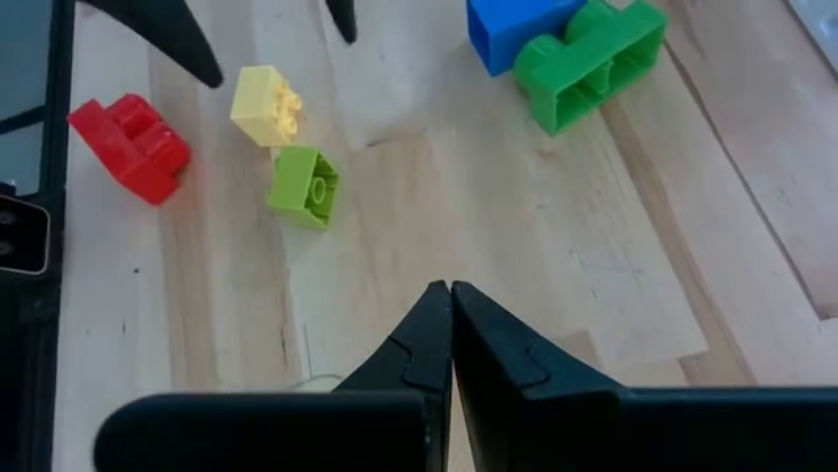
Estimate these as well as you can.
[request] Suppose the yellow brick at x=266, y=100 is pushed on its right side, camera view. Does it slide toward the blue brick at x=507, y=21?
[reply] no
[request] Would someone who claims the yellow brick at x=266, y=100 lies right of the image centre be mistaken?
[reply] yes
[request] Which would survive longer if the image were gradually cropped from the left: the green brick at x=307, y=181 or the blue brick at x=507, y=21?
[reply] the blue brick
